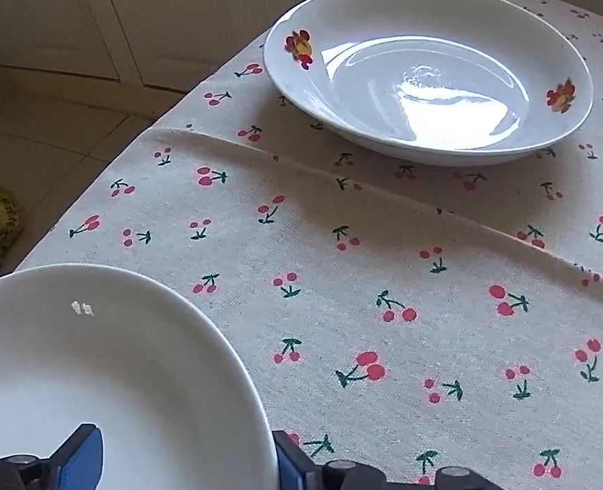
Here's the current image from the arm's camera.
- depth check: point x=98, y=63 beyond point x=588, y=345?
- Yep
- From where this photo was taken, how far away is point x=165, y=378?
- 0.152 meters
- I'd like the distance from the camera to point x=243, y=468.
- 0.123 meters
